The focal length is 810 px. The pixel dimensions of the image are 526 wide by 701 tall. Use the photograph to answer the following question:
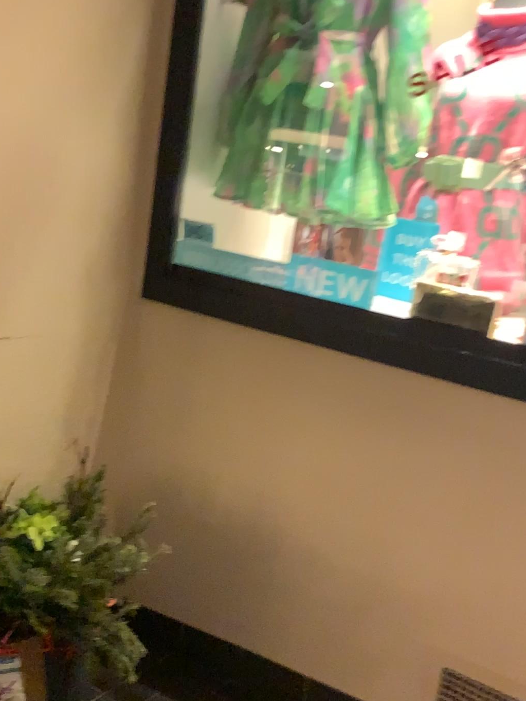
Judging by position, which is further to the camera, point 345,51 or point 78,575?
point 345,51

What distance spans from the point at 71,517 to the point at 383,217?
1068 millimetres

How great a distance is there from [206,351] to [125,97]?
662mm

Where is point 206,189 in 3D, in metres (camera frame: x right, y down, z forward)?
(-0.15, -0.43, 2.21)

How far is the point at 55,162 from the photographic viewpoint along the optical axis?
6.28ft

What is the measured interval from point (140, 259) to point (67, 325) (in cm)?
28

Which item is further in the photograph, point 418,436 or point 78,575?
point 418,436

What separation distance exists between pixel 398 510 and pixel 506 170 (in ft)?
3.11

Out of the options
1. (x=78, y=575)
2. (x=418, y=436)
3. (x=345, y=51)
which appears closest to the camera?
(x=78, y=575)

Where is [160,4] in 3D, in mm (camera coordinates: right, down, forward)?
(-254, -850, 2038)

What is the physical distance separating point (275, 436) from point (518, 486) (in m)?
0.60

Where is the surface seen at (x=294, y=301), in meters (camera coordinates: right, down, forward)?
(0.08, -0.12, 1.97)

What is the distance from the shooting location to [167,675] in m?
2.13

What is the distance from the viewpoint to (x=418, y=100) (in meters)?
2.07

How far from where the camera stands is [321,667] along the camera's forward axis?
203 centimetres

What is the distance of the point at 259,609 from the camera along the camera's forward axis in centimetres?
212

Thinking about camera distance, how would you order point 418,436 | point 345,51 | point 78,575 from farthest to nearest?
1. point 345,51
2. point 418,436
3. point 78,575

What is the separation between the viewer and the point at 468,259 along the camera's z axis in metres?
2.16

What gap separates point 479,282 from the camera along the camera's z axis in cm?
217

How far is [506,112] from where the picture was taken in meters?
2.16

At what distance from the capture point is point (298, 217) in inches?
80.9

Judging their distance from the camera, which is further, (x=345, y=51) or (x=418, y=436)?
(x=345, y=51)

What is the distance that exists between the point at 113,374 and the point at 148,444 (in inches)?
8.6
